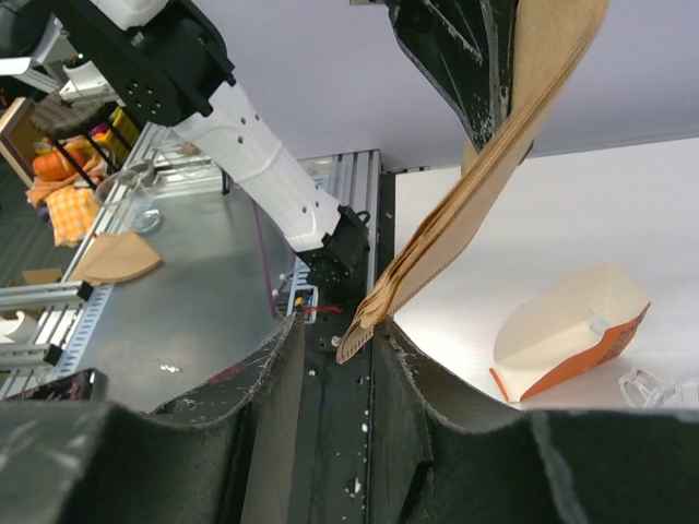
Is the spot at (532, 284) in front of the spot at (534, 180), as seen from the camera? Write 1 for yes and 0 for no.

1

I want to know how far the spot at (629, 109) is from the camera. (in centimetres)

69.5 centimetres.

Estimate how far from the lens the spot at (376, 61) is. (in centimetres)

67.0 centimetres.

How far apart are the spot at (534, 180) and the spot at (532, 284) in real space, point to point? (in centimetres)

19.7 centimetres.

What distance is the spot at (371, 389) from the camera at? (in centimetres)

54.0 centimetres.

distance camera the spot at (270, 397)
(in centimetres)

7.9 centimetres.

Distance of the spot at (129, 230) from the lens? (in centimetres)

81.5 centimetres.

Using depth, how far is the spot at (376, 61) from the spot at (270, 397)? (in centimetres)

68.7 centimetres.

